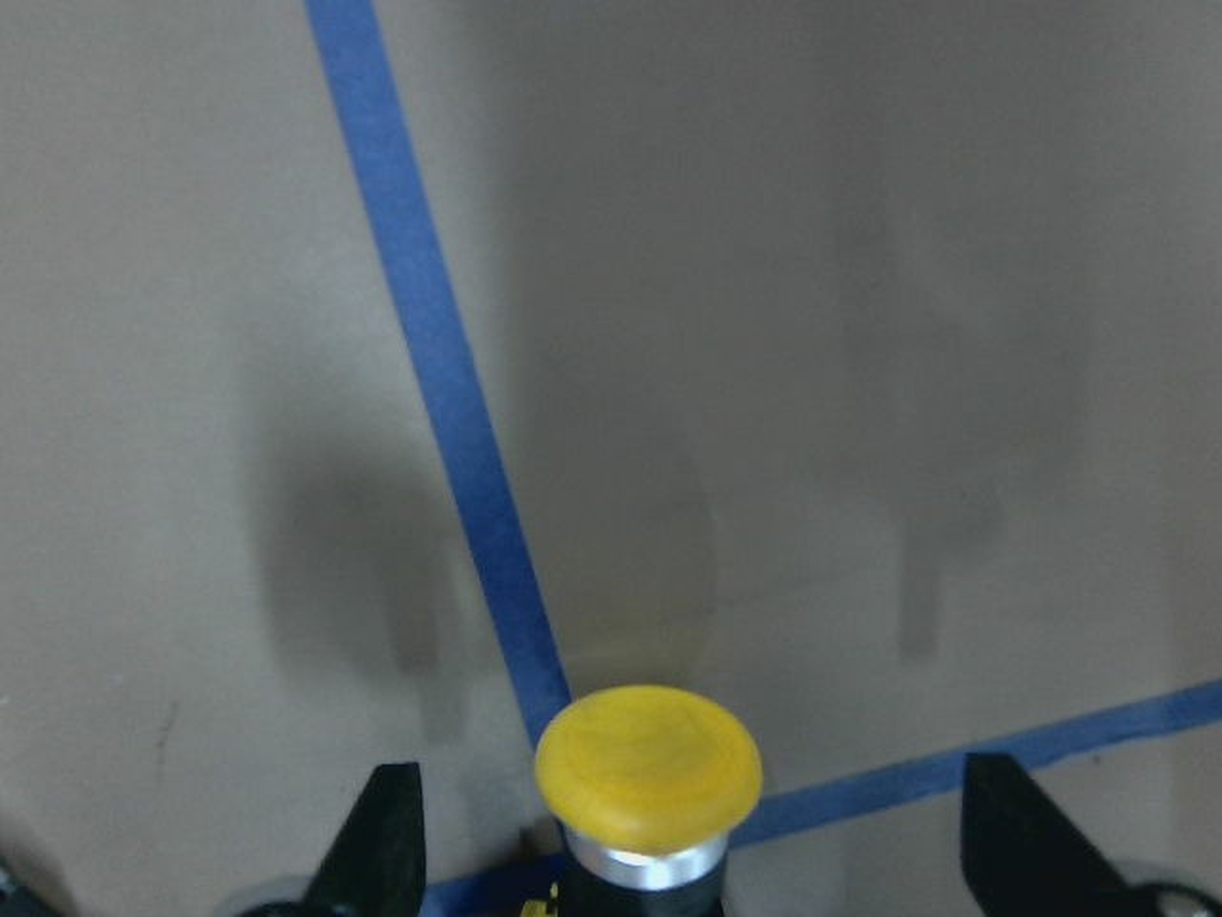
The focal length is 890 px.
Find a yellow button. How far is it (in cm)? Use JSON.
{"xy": [646, 768], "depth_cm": 14.6}
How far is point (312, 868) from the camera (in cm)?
17.7
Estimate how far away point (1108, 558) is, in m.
0.174
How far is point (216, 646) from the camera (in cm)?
16.2
